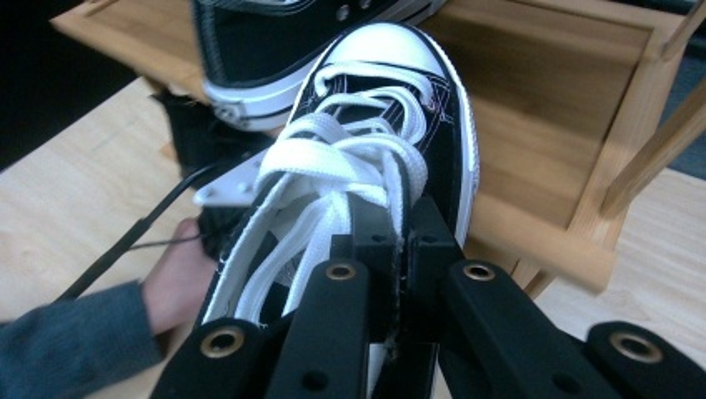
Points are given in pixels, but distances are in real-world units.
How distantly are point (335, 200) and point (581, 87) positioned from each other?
0.204 metres

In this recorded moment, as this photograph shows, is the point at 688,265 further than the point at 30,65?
No

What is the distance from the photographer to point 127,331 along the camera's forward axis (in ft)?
0.944

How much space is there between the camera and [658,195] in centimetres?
38.7

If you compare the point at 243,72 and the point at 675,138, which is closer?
the point at 675,138

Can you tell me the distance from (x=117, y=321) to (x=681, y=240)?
1.716 ft

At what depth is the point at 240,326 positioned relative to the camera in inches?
2.37

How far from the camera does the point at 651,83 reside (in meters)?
0.217

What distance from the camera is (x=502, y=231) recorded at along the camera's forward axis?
171 millimetres

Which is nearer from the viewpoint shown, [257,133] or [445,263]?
[445,263]

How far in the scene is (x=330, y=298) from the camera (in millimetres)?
65

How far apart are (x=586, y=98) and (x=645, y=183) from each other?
0.097 metres

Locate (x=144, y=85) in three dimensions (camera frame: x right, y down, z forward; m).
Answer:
(-0.335, -0.183, 0.579)

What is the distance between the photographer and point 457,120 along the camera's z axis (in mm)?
135

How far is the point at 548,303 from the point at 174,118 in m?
0.404

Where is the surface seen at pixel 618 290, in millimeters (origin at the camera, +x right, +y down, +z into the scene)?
(249, 86, 336)

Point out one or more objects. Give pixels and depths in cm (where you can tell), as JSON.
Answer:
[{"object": "laces", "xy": [400, 216]}, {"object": "toe cap", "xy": [392, 50]}, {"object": "rack post", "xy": [650, 157], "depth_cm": 13.8}]

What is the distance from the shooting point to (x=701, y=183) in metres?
0.391
